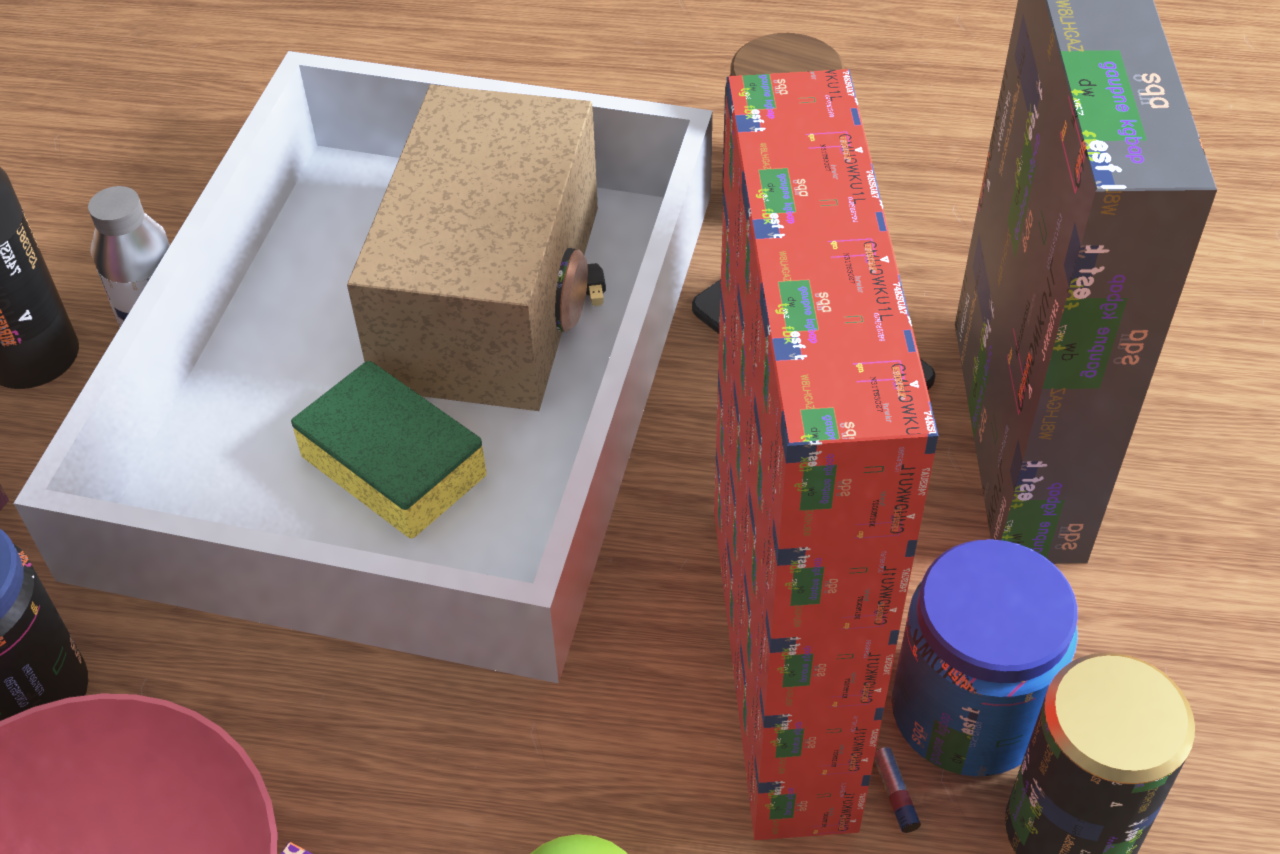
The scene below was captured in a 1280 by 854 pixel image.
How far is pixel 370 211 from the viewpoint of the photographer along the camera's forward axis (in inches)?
43.47

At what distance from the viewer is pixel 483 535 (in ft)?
3.041

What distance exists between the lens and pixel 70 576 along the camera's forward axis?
35.70 inches

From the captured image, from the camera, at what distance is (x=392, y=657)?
879 mm

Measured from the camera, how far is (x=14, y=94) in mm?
1198

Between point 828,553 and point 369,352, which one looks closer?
point 828,553

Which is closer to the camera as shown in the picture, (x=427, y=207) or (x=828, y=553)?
(x=828, y=553)

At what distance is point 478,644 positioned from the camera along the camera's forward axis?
0.855 m

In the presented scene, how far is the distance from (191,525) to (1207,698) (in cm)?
55.0

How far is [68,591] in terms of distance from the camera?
911 mm

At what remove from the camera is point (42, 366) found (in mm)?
1002

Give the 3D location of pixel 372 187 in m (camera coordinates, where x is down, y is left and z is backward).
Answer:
(-0.168, 0.188, -1.120)

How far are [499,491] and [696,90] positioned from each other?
395mm

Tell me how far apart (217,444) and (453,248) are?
0.191 metres

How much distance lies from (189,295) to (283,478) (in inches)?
5.34

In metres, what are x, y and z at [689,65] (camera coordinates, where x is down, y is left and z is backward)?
(-0.273, -0.037, -1.205)

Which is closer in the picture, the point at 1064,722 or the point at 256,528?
the point at 1064,722
